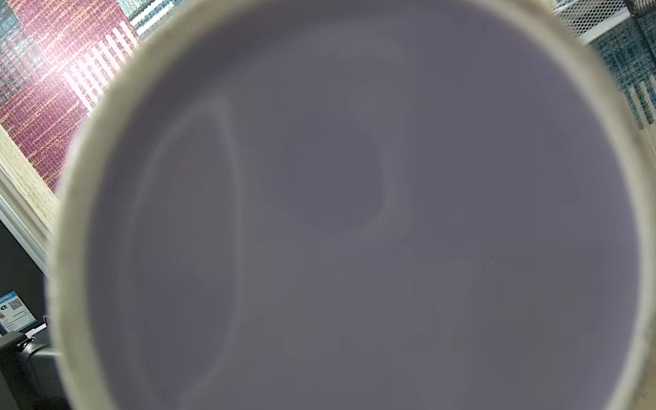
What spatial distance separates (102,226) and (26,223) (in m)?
0.790

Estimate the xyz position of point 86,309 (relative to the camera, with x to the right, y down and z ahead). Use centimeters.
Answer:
(-2.8, 1.2, 4.9)

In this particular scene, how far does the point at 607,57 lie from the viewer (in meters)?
0.547

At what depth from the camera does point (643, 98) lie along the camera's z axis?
545mm

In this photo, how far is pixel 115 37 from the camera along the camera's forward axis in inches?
25.39

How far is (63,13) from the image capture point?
65.1cm

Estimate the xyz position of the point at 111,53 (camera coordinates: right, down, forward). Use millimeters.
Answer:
(-318, -207, 650)

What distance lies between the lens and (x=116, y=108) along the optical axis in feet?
0.160

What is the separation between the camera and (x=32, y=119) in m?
0.687

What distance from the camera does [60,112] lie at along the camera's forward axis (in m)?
0.678

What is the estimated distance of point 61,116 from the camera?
0.679m

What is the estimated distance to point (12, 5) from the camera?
0.660 metres

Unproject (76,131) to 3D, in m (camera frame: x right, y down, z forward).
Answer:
(-0.392, -0.104, 0.680)
